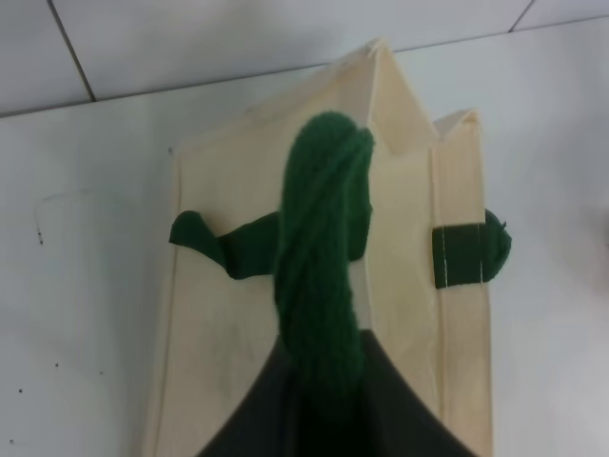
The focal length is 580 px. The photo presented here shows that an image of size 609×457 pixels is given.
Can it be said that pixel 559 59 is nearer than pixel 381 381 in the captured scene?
No

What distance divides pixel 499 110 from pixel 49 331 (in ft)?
1.181

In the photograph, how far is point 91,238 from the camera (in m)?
0.343

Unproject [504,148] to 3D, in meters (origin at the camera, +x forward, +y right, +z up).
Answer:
(0.456, 0.153, 0.066)

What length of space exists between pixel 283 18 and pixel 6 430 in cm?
28.3

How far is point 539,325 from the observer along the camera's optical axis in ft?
1.393

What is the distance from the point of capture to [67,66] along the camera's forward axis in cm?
33.8

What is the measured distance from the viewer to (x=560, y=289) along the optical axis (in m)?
0.436

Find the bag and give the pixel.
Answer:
[399, 238]

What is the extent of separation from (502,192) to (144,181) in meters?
0.265

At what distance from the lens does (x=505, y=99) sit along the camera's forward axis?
46.7 centimetres

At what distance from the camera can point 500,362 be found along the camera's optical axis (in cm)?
41.0

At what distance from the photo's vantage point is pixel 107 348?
32.9 cm

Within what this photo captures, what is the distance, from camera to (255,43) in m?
0.378

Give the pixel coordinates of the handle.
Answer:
(322, 258)

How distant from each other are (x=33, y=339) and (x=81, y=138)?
123 mm

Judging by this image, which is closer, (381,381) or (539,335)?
(381,381)

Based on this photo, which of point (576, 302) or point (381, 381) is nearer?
point (381, 381)

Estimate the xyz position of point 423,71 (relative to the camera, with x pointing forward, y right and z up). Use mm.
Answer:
(458, 90, 127)
